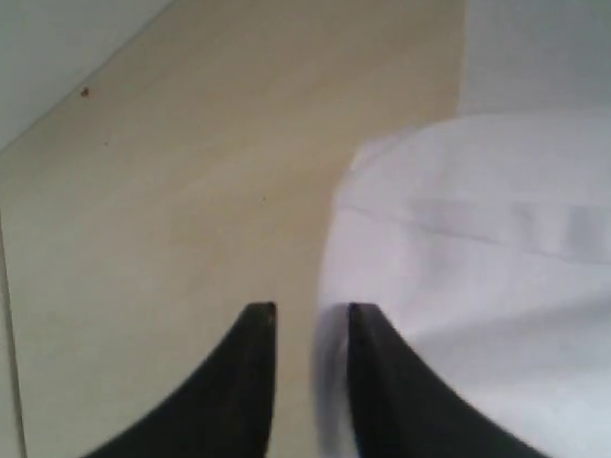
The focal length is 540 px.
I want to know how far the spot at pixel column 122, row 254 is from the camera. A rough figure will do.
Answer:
Around 0.31m.
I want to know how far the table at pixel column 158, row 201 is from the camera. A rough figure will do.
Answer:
Around 0.30m.
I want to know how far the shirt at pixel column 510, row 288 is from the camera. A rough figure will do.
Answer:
Around 0.19m.
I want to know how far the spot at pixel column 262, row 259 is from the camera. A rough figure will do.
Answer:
Around 0.26m.
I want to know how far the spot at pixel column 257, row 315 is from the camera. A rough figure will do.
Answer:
Around 0.11m.
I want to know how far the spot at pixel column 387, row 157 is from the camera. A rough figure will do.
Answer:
Around 0.23m.
